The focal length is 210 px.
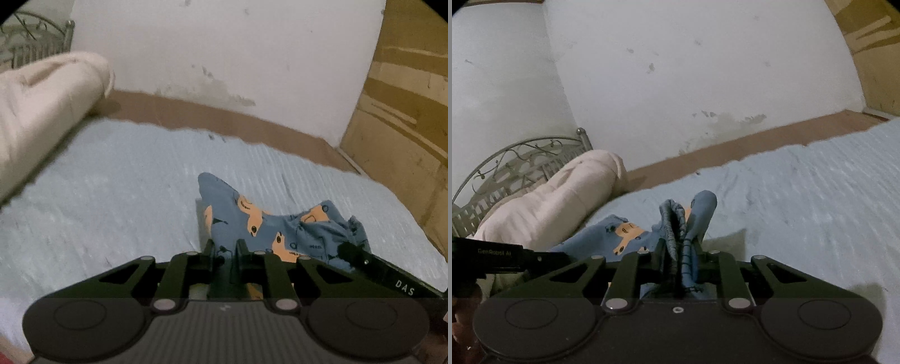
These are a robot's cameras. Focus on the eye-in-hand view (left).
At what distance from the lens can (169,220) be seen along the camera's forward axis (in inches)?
12.08

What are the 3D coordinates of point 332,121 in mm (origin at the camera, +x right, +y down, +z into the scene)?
(792, -551, 1352)

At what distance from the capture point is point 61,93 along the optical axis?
1.094 ft

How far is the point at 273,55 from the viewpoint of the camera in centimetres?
111.1

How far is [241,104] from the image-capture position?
131.9 centimetres

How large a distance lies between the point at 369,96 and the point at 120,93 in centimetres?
170.7

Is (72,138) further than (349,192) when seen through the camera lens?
No

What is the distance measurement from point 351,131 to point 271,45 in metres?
0.846

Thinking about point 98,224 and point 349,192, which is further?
point 349,192

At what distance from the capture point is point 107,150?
0.423 m

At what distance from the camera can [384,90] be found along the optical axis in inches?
36.70

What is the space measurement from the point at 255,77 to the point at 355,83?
772 millimetres

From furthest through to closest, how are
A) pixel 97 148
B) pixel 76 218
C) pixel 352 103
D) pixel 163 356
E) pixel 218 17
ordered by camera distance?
pixel 352 103, pixel 218 17, pixel 97 148, pixel 76 218, pixel 163 356

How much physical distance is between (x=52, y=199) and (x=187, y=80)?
4.039ft

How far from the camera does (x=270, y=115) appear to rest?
1353mm

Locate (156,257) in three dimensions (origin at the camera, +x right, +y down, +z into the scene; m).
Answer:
(-0.087, 0.079, 0.242)

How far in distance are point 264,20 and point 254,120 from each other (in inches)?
28.19

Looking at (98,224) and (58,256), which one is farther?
(98,224)

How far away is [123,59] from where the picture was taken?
1.094 metres

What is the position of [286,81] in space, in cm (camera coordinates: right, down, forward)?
(40.4, -76.2, 121.0)

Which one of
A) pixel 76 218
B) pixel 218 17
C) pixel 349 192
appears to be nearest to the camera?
pixel 76 218

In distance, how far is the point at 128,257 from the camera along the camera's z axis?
22.9cm

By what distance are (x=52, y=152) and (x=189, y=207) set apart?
1.230ft
